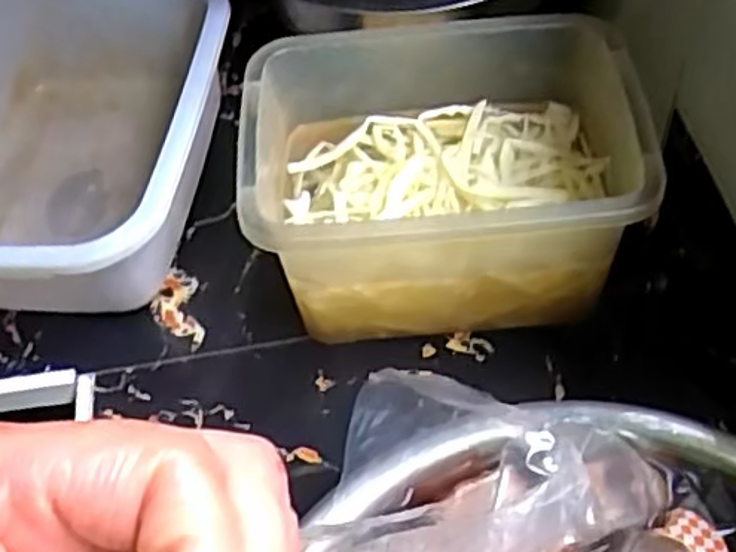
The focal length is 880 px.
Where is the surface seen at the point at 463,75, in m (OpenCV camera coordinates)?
(0.064, -0.134, 0.586)

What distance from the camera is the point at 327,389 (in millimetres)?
618

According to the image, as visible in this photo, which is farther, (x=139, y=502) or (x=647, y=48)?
(x=647, y=48)

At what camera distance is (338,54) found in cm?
58.1

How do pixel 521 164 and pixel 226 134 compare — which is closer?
pixel 521 164

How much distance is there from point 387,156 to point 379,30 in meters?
0.095

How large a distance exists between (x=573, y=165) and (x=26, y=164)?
46.6 centimetres

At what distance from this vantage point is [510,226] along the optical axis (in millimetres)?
490

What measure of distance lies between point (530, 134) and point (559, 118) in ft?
0.073

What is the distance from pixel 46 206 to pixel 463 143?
368mm

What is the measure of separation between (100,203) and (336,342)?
25.7 cm

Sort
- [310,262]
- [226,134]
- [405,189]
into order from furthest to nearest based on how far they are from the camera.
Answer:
[226,134] > [405,189] > [310,262]

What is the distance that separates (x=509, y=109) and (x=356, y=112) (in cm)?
10.8

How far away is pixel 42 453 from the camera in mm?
164

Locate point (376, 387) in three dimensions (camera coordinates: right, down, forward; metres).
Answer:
(0.004, 0.054, 0.428)

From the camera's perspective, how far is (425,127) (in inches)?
24.14

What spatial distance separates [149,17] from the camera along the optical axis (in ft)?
2.310

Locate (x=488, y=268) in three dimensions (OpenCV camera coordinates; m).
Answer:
(0.074, -0.005, 0.538)

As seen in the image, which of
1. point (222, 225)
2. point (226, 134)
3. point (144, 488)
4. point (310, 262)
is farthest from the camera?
point (226, 134)

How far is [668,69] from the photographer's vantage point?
57.7 centimetres

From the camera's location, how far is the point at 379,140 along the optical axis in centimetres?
62.6

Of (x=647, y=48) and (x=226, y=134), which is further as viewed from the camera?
(x=226, y=134)

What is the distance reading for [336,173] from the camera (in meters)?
0.610
